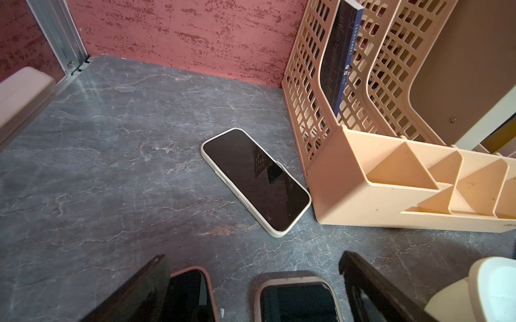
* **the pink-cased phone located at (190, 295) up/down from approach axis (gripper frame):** Down by 3 inches.
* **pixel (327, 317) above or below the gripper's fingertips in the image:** Below.
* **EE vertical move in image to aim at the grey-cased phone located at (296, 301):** Down.
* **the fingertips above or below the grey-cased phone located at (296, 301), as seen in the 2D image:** Above.
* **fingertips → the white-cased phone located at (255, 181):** 5 inches.
